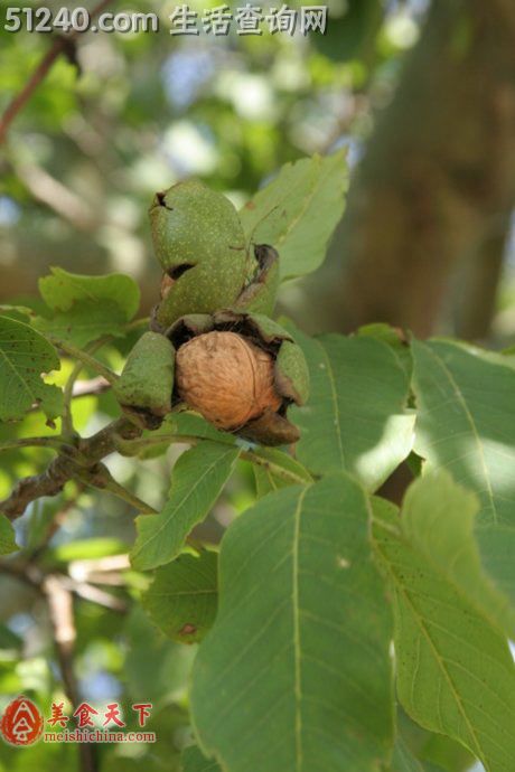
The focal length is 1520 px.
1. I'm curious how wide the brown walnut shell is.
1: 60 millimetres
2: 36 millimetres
2
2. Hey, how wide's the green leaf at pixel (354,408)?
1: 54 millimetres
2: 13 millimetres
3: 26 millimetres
1
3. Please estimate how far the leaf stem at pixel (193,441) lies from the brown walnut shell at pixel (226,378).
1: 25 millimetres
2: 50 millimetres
2
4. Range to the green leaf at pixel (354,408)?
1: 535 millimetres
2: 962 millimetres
1
